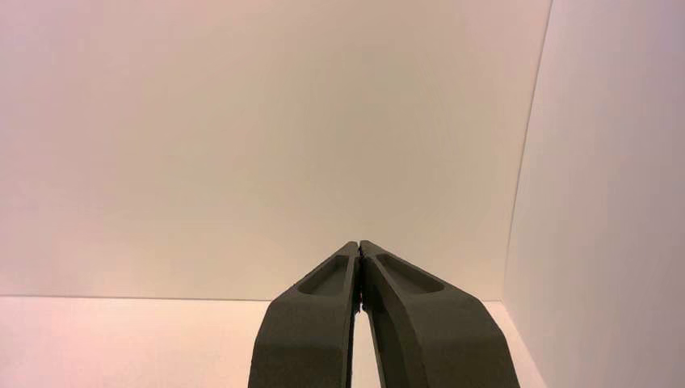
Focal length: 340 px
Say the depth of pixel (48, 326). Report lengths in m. 0.520 m
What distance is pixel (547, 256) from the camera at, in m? 0.435 m
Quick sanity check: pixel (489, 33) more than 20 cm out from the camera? Yep
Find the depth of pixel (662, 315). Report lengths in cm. 29.1 cm
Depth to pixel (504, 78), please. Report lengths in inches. 17.0 in
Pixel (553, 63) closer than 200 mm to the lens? Nope
